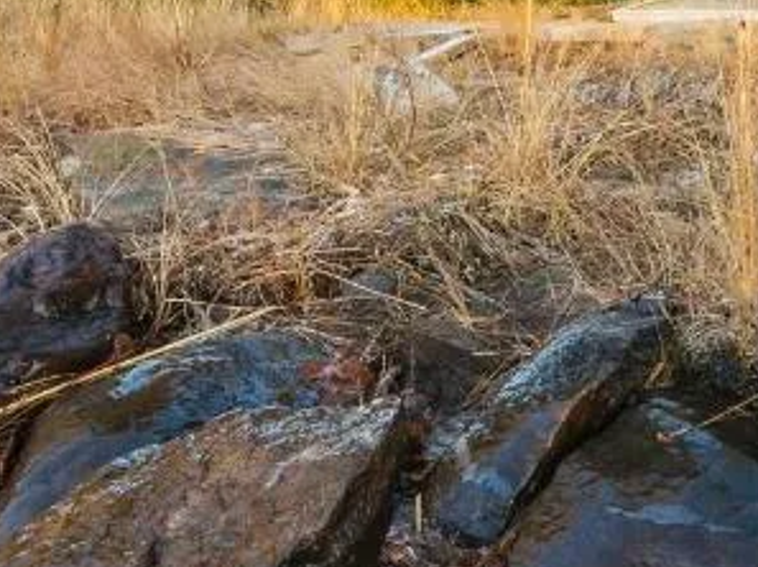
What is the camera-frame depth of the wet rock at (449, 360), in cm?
309.6
